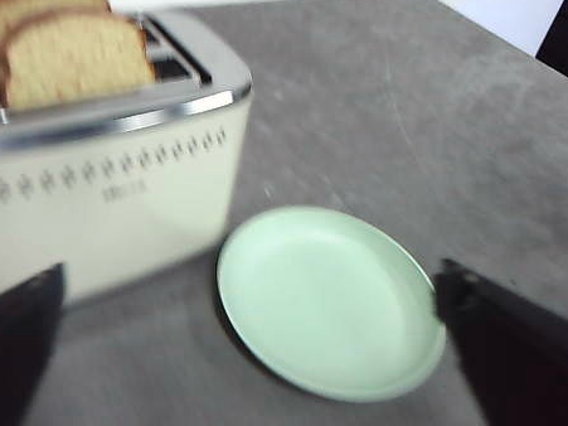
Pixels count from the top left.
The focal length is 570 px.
will need to grip the bread at pixel column 69, row 56, how wide is it
6 cm
What is the real-world size of the bread at pixel column 69, row 56 at its longest?
10 cm
camera to the bread at pixel column 69, row 56 distance pls
38 cm
